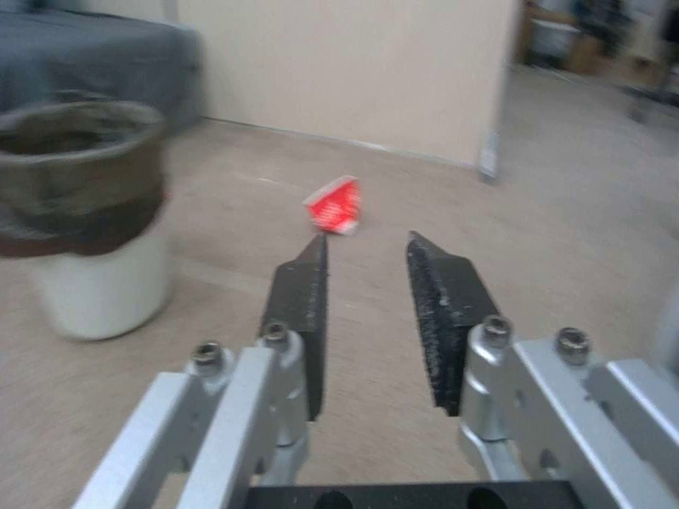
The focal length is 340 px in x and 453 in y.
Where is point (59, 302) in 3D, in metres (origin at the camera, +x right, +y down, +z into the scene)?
(-0.436, 0.058, 0.537)

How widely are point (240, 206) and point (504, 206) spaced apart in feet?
2.57

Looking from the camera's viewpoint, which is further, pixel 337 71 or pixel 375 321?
pixel 337 71

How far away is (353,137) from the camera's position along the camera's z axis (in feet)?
4.77

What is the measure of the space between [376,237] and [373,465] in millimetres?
500

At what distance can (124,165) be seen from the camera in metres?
0.53

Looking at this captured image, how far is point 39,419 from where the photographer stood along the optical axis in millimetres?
444

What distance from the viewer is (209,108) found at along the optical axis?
5.303ft

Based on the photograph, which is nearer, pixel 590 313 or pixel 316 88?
pixel 590 313

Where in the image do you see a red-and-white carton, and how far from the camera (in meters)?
[336, 205], 0.913 meters

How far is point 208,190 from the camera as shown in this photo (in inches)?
40.82

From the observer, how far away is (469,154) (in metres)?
1.33

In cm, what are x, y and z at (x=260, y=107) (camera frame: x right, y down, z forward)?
(-35.0, -47.6, 153.0)

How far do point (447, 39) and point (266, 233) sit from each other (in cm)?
80.1

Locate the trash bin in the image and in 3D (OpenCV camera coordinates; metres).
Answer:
(88,216), at (-0.376, -0.040, 0.517)

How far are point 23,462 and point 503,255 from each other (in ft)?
2.96

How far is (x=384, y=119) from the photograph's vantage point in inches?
54.26

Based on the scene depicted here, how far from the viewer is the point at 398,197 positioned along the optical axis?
3.545 ft

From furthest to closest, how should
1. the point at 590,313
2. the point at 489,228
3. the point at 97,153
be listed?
the point at 489,228 → the point at 590,313 → the point at 97,153
